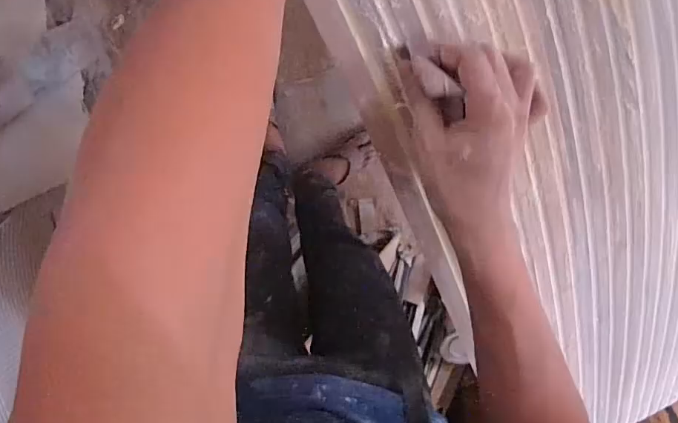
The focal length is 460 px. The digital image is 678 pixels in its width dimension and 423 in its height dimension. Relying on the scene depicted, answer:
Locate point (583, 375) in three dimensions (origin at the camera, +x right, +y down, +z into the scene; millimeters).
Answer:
(341, 233, 547)

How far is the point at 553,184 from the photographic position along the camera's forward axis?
373 mm

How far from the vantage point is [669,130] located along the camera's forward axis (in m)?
0.34

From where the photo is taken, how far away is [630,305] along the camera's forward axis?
1.537 ft

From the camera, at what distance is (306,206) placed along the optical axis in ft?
3.38

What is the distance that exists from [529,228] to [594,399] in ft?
1.33

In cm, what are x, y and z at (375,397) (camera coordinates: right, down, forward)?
(4.0, 21.4, 49.6)

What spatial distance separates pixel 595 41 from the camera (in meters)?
0.30

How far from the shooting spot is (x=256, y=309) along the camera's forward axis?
0.56 meters

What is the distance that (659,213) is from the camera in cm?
39.5

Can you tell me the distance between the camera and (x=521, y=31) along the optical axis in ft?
0.98

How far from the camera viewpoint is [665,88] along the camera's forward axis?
32.0cm

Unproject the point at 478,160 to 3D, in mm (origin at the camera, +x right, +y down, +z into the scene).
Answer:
(86, -32, 274)
